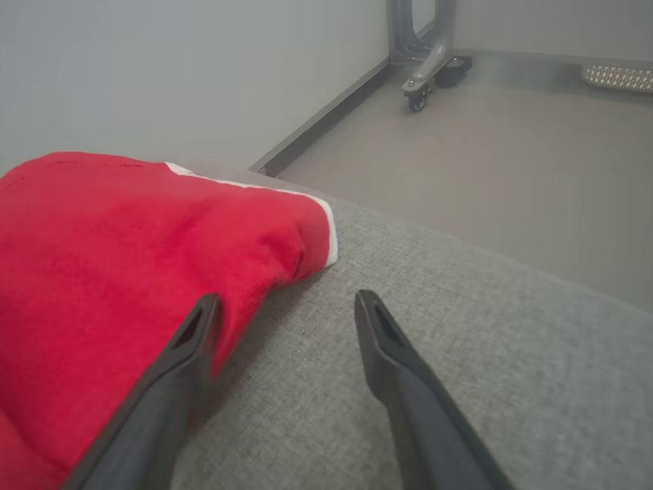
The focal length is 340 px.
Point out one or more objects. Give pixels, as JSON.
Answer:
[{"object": "garment", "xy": [51, 271]}, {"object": "wheeled metal leg", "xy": [426, 75]}, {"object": "floor", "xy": [528, 169]}]

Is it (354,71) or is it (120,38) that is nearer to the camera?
(120,38)

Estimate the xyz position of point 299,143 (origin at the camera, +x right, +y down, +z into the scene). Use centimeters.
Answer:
(-6.4, -23.1, 79.4)

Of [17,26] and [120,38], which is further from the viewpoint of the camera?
[120,38]

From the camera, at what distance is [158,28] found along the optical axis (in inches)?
18.74

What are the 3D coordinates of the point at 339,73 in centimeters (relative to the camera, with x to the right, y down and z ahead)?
(2.5, -36.9, 77.0)

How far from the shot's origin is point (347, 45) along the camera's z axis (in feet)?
2.47

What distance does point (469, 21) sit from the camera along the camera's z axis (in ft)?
2.69

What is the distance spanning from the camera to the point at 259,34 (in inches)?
23.39

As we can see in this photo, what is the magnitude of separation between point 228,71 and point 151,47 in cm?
13.3

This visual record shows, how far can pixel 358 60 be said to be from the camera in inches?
31.23

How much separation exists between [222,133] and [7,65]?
1.054 ft

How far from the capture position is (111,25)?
43.1cm

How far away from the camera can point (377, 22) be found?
787 mm

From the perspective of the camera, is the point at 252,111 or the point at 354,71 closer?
the point at 252,111

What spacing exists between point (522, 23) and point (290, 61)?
492 mm

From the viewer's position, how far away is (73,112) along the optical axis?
435mm

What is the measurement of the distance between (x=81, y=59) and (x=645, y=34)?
36.76 inches
